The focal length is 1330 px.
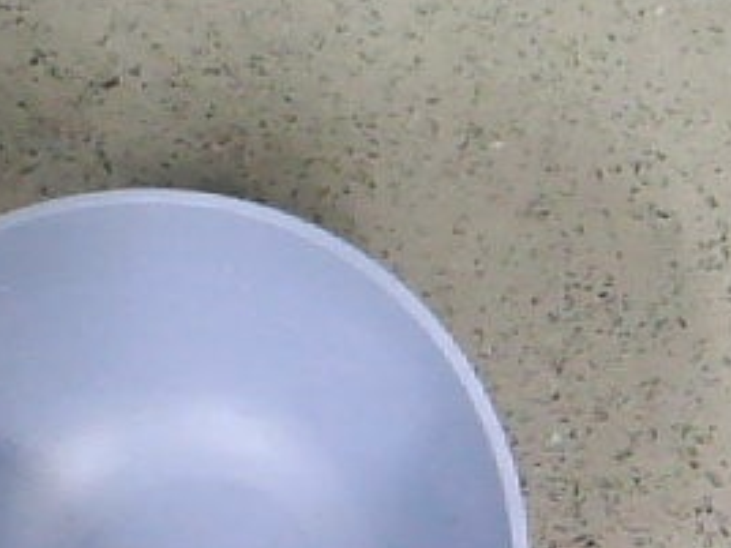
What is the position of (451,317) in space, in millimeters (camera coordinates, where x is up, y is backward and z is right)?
(-11, -330, 21)

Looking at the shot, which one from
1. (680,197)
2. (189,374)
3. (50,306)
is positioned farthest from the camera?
(680,197)

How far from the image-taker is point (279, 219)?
26.4 cm

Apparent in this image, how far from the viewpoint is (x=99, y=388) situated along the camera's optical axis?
0.310m

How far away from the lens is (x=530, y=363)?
32.4 centimetres

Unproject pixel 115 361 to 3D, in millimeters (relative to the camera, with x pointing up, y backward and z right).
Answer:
(-20, -307, -57)

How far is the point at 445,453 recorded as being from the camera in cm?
26.7

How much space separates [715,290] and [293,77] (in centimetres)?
12.5

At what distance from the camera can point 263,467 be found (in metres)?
0.312

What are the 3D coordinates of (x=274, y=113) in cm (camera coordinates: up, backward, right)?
(4.3, -35.7, -2.4)

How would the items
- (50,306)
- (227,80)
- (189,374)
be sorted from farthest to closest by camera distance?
(227,80) > (189,374) > (50,306)

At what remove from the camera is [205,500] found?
12.26 inches

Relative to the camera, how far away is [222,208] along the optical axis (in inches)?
10.49

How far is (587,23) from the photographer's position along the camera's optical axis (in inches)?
14.10

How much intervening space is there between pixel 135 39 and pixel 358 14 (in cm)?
6.2

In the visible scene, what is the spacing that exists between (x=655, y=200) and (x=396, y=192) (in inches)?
2.61

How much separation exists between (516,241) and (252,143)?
75mm

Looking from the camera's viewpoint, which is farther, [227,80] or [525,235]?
[227,80]

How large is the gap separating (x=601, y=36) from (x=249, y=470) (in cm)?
14.8

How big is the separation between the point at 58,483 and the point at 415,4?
15.8 centimetres

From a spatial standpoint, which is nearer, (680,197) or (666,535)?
(666,535)

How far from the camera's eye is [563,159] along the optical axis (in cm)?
34.3
